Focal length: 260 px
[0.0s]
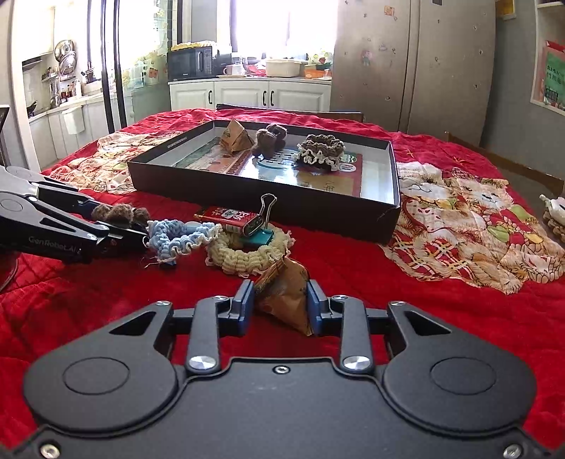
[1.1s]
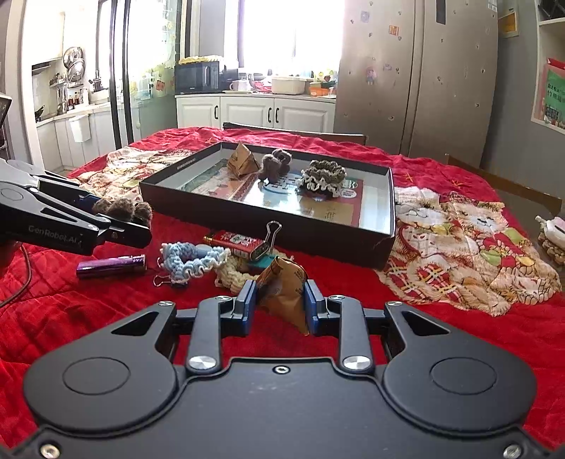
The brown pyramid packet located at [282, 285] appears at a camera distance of 0.137 meters.
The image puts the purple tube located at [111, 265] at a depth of 0.224 meters.
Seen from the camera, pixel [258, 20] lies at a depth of 1.881 meters.
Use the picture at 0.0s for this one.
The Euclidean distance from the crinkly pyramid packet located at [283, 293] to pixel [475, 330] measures 0.154 meters.
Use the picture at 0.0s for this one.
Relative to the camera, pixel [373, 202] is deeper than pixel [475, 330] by 0.067 meters.
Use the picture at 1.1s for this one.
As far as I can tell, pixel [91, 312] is 0.178 meters from the camera.
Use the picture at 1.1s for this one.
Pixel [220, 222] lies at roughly 0.297 meters from the camera.
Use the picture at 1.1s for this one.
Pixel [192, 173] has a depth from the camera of 0.419 meters.
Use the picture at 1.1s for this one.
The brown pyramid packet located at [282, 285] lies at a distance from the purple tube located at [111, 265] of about 0.192 meters.
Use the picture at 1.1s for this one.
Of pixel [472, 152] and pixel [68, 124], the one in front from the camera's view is pixel [472, 152].
